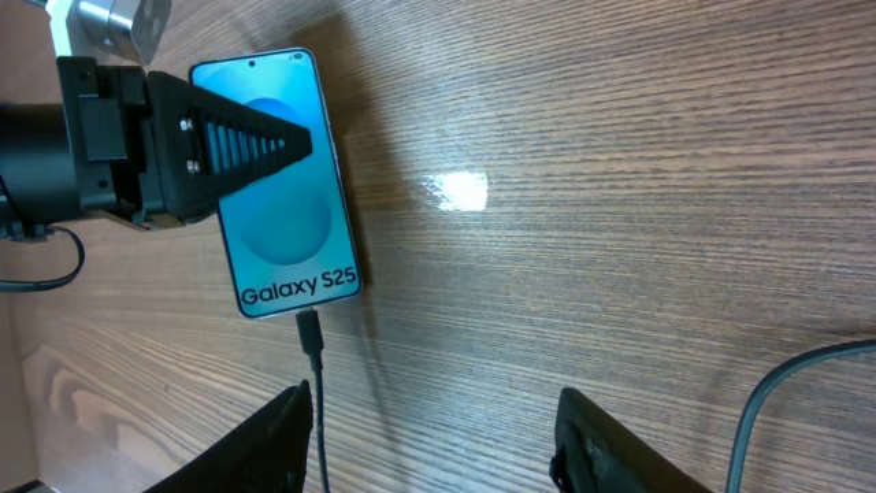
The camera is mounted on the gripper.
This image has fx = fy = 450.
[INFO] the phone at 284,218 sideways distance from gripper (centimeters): left 8.4
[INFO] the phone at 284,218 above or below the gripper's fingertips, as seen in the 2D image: above
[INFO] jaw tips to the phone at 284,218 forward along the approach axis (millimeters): 156
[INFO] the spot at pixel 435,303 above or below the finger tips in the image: above
